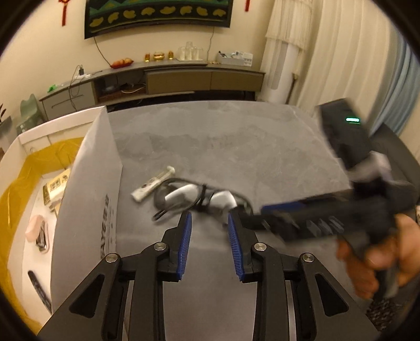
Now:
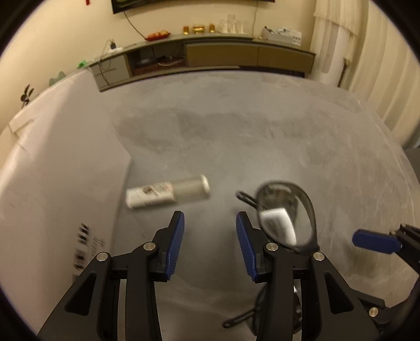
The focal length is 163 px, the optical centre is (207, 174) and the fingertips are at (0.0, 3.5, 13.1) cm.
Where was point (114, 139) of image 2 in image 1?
[116, 154]
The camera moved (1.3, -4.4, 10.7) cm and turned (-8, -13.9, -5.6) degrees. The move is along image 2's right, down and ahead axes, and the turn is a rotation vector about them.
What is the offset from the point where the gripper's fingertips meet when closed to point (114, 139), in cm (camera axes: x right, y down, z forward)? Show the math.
In image 1: (116, 154)
Lens distortion: noticeable, but triangulation still works here
With the camera's turn undone = (116, 154) rotated by (8, 13.9, 5.6) degrees = (164, 127)
Disparity in x = 164 − 114 = 50 px
Pixels from centre = 164 − 207 = -43 px
Depth = (focal length × move right − pixels from centre × move ahead) ÷ disparity = (163 × 1.3 − (-43) × 10.7) ÷ 50 = (211.9 − (-460.1)) ÷ 50 = 672 ÷ 50 = 13.4 cm
Right of the camera ≈ -9.0 cm
Down from the camera ≈ -3.3 cm
Offset = (right, down, depth) − fingertips = (-9.0, -3.3, 13.4) − (0.0, 3.5, 13.1) = (-9.0, -6.8, 0.3) cm
Would closing now pinch that exact spot? no
